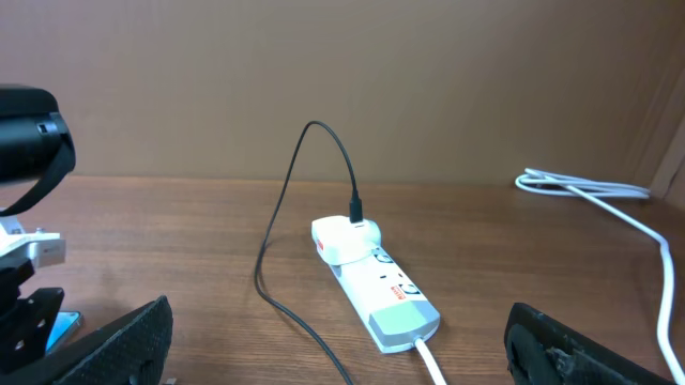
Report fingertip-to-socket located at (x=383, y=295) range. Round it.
0.25m.
